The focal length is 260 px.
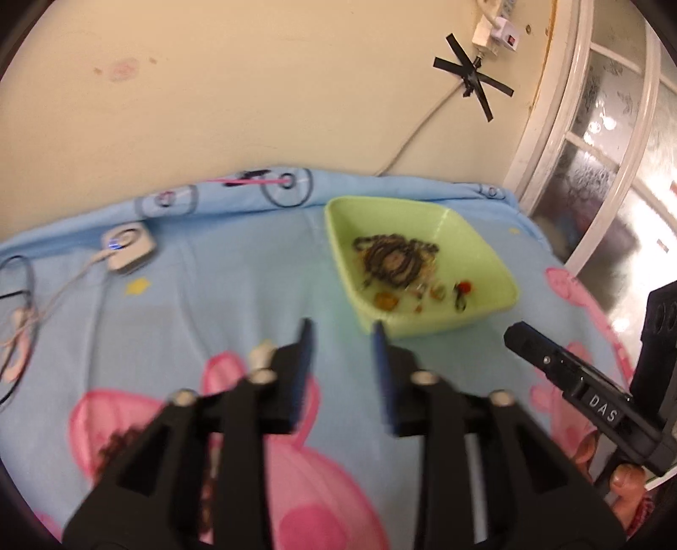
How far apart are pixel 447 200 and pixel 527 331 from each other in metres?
0.351

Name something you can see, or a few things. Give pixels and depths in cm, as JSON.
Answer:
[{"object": "blue cartoon-pig bedsheet", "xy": [237, 271], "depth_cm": 24.7}, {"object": "green tray", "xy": [487, 271], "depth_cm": 25.7}]

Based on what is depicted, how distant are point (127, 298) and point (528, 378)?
0.413m

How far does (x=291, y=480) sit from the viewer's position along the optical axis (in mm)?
124

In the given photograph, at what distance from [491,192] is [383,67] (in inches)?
14.19

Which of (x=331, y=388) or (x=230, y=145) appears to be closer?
(x=331, y=388)

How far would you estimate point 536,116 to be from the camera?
0.409m

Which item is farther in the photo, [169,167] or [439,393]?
[169,167]

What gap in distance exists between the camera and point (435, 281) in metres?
0.281

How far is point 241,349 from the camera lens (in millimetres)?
188

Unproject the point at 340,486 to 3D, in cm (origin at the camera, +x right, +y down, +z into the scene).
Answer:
(-0.1, 14.1, 12.6)

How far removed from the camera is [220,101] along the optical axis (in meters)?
0.238

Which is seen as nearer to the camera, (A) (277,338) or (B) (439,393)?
(B) (439,393)

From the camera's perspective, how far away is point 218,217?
296 mm

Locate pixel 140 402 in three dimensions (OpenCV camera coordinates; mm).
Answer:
(-150, 100, 132)

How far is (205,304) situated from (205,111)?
225 mm

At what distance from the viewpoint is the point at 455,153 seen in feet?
1.419

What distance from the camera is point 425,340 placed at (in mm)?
225
